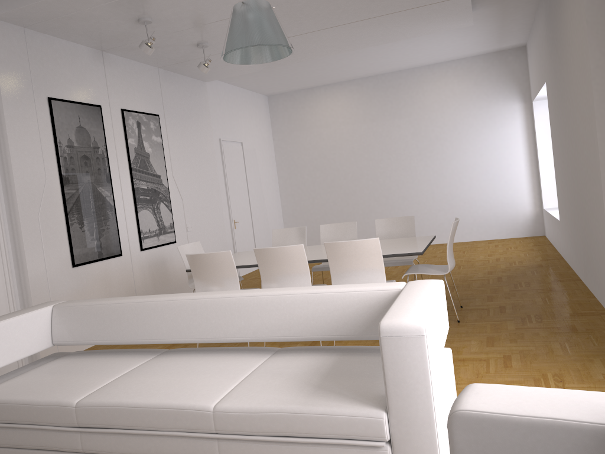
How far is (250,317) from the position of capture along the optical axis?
2.85m

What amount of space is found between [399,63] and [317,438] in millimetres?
8670

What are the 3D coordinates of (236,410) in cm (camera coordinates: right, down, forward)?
(-28, 82, 220)

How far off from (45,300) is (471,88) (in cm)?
816

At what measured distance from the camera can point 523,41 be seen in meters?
9.21

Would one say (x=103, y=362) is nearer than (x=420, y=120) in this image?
Yes

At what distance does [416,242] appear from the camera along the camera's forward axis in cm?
531

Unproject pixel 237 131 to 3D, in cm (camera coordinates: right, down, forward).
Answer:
(-121, -158, 982)

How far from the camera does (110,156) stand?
20.3 ft

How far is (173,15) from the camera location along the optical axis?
536 cm

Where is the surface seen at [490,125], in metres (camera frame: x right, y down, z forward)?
(3.55, -1.72, 9.89)

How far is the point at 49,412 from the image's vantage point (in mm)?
2544

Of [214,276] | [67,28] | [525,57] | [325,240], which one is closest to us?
[214,276]

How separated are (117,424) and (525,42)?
366 inches

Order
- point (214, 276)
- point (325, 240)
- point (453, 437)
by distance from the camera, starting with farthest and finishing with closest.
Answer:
point (325, 240) → point (214, 276) → point (453, 437)

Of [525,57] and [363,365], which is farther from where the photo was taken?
[525,57]

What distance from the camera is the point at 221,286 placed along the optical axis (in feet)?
15.9

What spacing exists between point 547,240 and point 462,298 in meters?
4.28

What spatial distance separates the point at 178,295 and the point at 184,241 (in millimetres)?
4501

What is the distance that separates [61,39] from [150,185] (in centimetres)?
202

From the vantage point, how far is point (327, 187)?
36.3ft

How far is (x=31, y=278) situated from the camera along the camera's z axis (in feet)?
16.3

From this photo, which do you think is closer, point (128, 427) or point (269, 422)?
point (269, 422)
